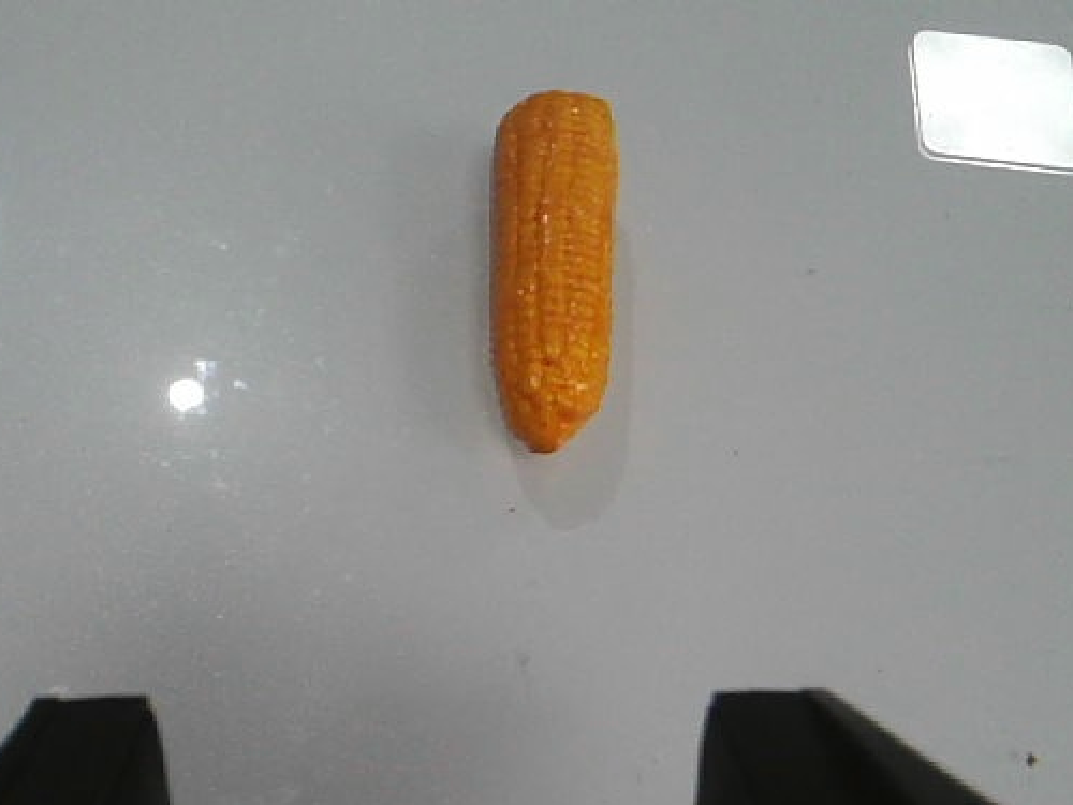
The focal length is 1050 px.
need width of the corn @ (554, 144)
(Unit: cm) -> 3.8
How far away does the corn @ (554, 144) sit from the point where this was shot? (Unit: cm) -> 35.9
